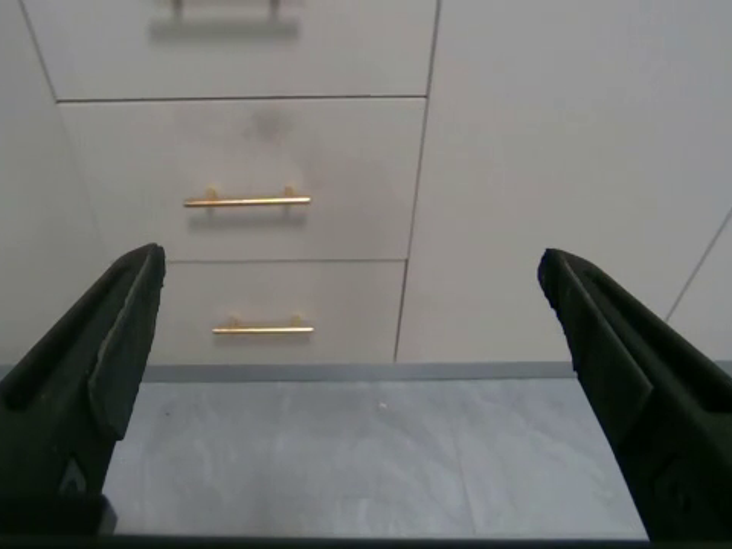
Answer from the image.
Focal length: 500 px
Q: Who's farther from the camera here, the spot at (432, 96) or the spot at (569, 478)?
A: the spot at (569, 478)
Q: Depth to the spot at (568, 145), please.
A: 23.3 in
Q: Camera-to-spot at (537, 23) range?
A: 19.9 in
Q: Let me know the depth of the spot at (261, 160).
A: 22.1 in
